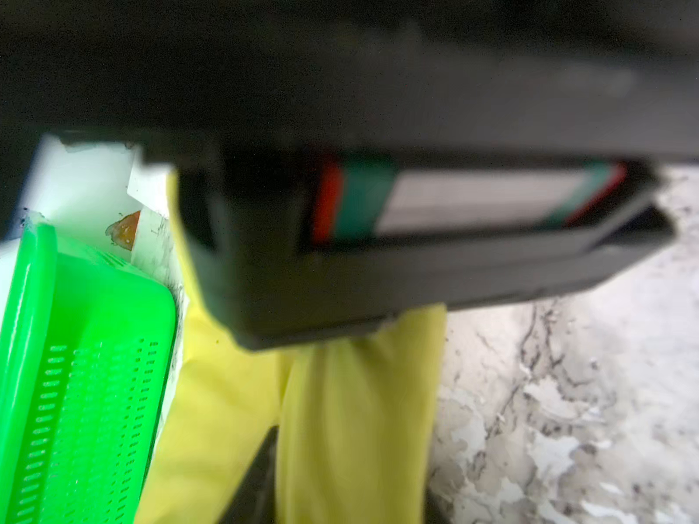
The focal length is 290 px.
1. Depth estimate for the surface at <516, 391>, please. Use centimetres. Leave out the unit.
9.5
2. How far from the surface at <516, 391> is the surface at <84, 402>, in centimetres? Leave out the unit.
27.3
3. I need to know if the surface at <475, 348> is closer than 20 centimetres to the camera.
Yes.
